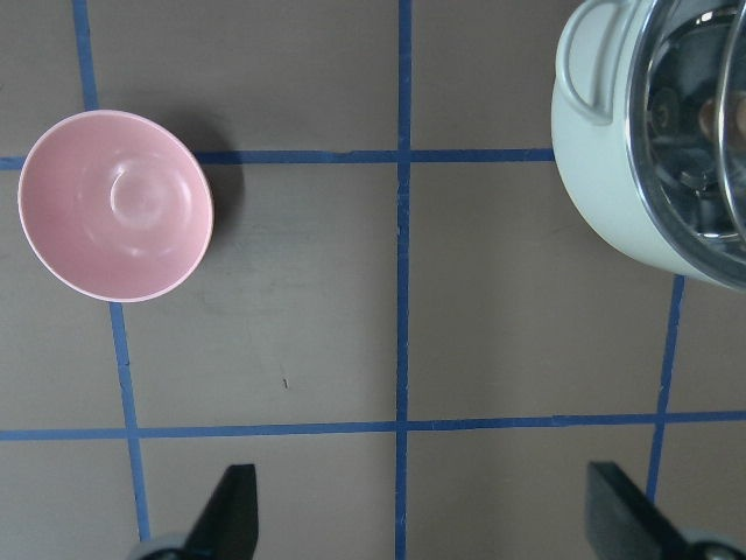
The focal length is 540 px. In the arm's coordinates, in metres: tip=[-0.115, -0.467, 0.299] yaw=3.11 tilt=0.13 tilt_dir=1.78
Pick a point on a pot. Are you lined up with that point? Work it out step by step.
Pot: pixel (633, 67)
Spot straight below the gripper: (379, 269)
Error right in the image ≈ 0.136 m
Error up in the image ≈ 0.138 m
Image right, in the arm's axes = (cos(yaw), sin(yaw)) = (cos(3.11), sin(3.11)) = (-1.000, 0.032)
Image up, in the arm's axes = (-sin(yaw), cos(yaw)) = (-0.032, -1.000)
Move = error right × image right + error up × image up = 0.136 × (-1.000, 0.032) + 0.138 × (-0.032, -1.000) = (-0.140, -0.134) m
Target = tip + move = (-0.115, -0.467) + (-0.140, -0.134) = (-0.255, -0.601) m
Length of the move = √((-0.140)² + (-0.134)²) = 0.194 m
Lined up (within 0.02 m)? 0.194 ≥ 0.02, so no
